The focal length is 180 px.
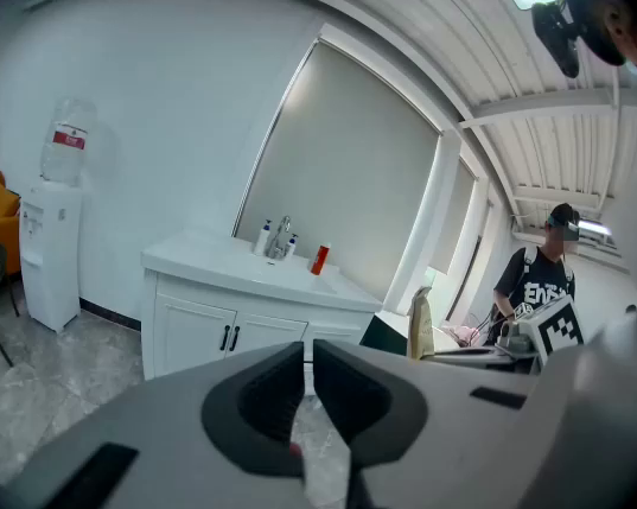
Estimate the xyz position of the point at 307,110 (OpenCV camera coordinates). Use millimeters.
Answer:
(-65, -1005, 1048)

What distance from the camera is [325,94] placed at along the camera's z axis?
105.9cm

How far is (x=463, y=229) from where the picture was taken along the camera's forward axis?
2.179 m

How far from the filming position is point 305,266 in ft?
3.796

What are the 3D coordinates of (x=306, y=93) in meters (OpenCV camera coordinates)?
(-0.071, -1.146, 1.007)

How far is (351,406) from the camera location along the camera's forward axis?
6.8 cm

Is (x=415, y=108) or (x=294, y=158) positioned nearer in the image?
(x=294, y=158)

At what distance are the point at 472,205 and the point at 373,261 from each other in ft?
6.487

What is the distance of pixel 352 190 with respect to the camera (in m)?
1.342

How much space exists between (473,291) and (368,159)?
2.726 meters

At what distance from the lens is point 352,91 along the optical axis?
1130 mm

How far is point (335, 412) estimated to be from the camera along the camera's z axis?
0.258 ft

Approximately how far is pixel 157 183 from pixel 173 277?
65.3 cm

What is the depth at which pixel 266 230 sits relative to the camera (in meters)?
0.931

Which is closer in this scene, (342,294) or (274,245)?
(342,294)

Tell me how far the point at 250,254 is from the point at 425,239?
159.1 centimetres

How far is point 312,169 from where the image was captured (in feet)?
3.849

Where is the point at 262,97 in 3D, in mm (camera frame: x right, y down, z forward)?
(-316, -919, 813)

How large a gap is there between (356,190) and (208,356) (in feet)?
4.602

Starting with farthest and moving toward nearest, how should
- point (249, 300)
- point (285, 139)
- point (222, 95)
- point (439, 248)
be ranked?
point (439, 248), point (285, 139), point (222, 95), point (249, 300)

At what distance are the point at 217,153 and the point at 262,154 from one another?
29.5 centimetres

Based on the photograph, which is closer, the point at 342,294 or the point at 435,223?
the point at 342,294

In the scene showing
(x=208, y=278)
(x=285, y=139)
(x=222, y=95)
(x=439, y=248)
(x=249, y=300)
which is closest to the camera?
(x=208, y=278)
